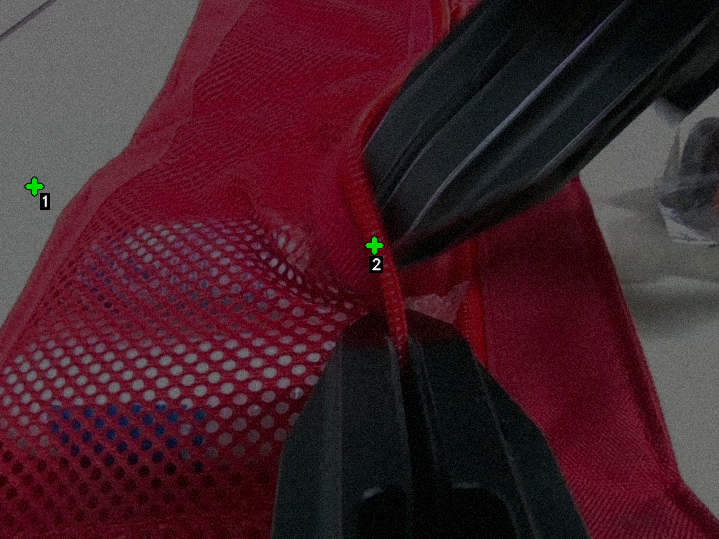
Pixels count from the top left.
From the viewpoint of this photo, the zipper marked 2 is 8.7 centimeters away.
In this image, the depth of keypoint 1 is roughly 22.4 centimeters.
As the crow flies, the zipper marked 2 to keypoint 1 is 20.4 centimeters.
